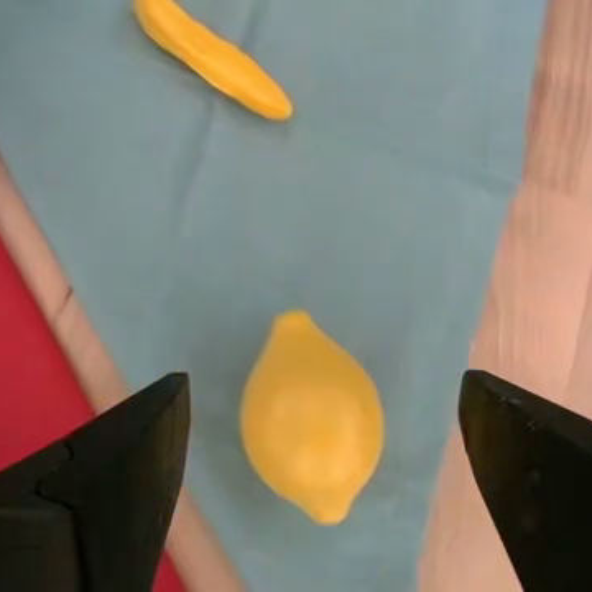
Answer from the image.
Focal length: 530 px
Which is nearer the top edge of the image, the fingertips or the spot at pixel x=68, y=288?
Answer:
the spot at pixel x=68, y=288
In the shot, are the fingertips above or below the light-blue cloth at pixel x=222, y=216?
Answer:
below
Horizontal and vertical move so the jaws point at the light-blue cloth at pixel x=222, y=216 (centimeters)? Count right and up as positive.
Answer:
-2.4, +2.0
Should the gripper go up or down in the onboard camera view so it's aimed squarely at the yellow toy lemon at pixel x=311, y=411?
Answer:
down
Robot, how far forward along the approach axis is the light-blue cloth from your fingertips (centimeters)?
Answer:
8.8
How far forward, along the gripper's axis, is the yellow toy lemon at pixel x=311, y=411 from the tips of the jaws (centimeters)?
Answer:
3.5
